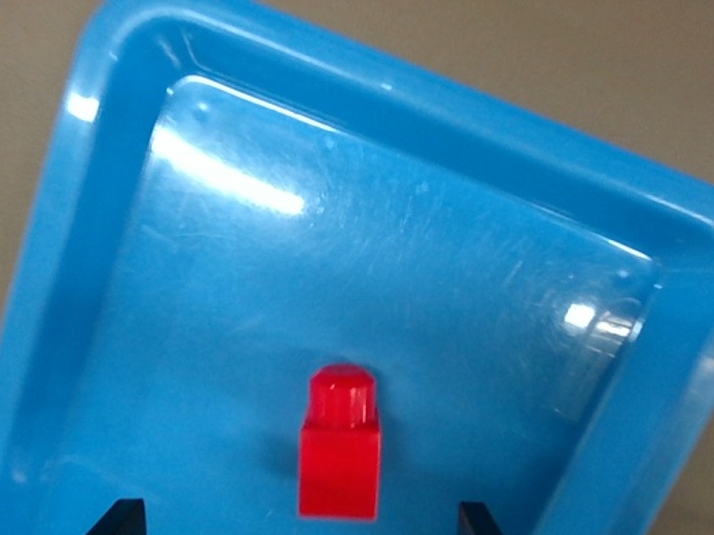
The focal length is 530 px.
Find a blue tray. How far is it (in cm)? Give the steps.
Pixel: (86, 273)
Edge pixels: (16, 280), (678, 472)
Size in the image = sqrt((678 - 16)^2 + (472 - 280)^2) = 689 px
Real size ≈ 26.2 cm
Depth = focal length * real size / size in the image = 530 * 26.2 / 689 = 20.2 cm
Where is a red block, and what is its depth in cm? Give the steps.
Pixel: (340, 442)
Edge pixels: (336, 519), (344, 364)
Size in the image = sqrt((344 - 336)^2 + (519 - 364)^2) = 155 px
Real size ≈ 6.2 cm
Depth = focal length * real size / size in the image = 530 * 6.2 / 155 = 21.2 cm
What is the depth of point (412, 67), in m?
0.18
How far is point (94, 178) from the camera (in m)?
0.20
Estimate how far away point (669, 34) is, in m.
0.20
